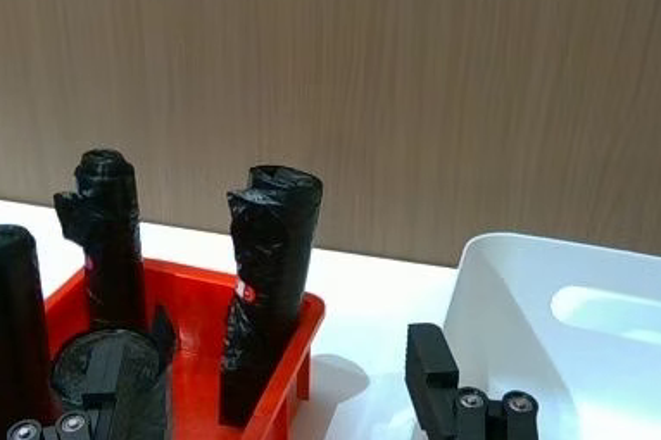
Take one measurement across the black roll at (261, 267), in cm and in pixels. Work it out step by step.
True size ≈ 16.4 cm
Edges: (233, 423), (280, 166)
Size in the image = sqrt((280 - 233)^2 + (423 - 166)^2) = 261 px
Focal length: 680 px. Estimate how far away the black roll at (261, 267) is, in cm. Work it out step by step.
Depth = focal length * true size / size in the image = 680 * 16.4 / 261 = 42.7 cm
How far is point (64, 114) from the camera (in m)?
0.689
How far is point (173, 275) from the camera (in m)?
0.487
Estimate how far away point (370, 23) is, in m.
0.566
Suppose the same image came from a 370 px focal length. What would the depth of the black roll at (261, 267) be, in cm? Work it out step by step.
Depth = focal length * true size / size in the image = 370 * 16.4 / 261 = 23.2 cm
